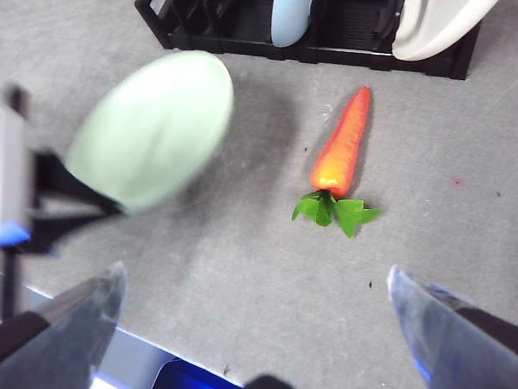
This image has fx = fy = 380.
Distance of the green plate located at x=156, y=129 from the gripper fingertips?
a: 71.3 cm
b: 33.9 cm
b
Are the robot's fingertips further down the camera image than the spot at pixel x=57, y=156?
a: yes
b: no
a
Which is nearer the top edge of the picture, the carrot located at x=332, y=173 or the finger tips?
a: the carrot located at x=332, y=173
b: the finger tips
a
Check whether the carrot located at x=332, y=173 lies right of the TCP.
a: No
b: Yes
b
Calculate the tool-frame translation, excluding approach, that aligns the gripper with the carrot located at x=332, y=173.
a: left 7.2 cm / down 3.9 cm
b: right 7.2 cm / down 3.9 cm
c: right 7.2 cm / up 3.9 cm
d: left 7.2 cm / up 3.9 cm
b
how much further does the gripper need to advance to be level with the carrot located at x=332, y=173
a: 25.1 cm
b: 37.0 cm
a
